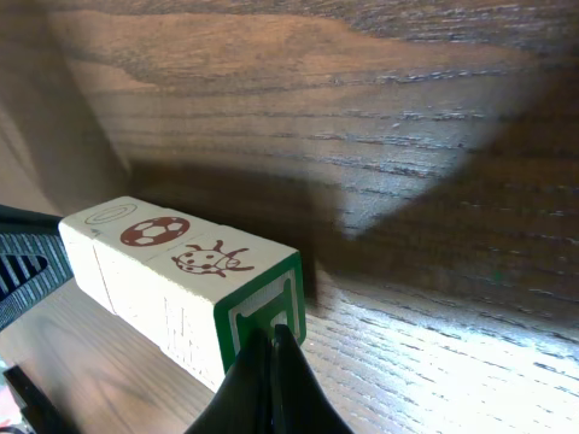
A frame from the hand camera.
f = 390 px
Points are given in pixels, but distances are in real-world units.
**Question:** Measure how far pixel (393, 92) and pixel (349, 267) are from each other.
**Answer:** 4.4 centimetres

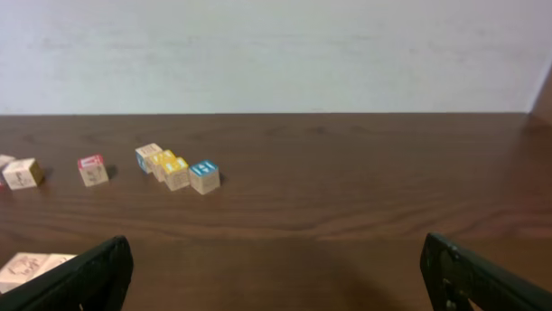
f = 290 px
**Question:** Measure how far pixel (102, 184) and pixel (350, 103) are from each other.
**Answer:** 46.8 centimetres

